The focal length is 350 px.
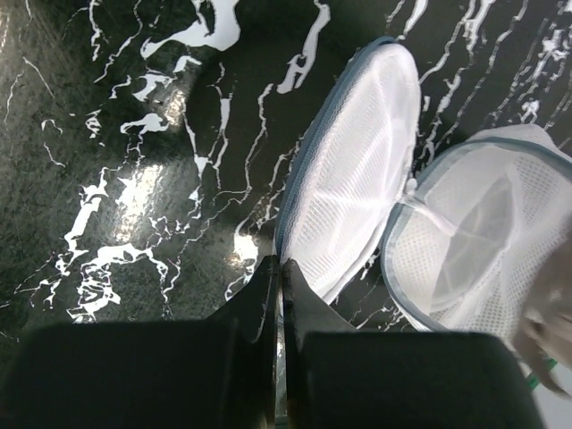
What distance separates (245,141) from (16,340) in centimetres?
17.2

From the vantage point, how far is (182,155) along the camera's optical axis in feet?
0.629

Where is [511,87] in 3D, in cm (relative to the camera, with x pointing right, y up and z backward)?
(19.2, 11.2, -29.4)

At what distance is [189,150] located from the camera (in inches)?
7.56

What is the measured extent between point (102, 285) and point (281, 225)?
131mm

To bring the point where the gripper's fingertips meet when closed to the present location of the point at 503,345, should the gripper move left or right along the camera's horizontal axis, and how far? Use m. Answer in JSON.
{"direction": "right", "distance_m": 0.023}

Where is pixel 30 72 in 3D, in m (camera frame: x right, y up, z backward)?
(-0.108, 0.061, -0.146)

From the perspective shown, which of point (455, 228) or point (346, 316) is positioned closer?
point (455, 228)

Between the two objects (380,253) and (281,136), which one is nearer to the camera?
(281,136)

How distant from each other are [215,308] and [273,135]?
5.15 inches

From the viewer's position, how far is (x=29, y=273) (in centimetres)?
18.2

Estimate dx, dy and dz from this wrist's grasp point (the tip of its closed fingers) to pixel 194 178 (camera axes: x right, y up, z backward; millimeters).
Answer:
(-52, 42, -51)

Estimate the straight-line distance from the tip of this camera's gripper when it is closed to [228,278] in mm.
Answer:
107

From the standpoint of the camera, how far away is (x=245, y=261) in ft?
0.806

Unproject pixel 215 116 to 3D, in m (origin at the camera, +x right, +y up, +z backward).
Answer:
(-0.039, 0.055, -0.190)

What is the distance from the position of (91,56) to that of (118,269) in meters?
0.115

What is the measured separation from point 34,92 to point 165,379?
0.554ft

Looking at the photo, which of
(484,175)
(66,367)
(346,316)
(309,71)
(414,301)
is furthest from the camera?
(346,316)

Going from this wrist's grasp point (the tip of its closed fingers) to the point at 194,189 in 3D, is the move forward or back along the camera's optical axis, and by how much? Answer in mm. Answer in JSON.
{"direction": "forward", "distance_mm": 55}

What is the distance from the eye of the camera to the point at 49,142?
0.160 m

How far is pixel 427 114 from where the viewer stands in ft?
0.865

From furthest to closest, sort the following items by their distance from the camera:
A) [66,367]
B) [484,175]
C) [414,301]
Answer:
1. [414,301]
2. [484,175]
3. [66,367]

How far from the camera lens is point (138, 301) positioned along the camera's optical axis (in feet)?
0.724

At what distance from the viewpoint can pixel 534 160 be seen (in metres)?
0.252

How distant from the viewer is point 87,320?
21.0 centimetres
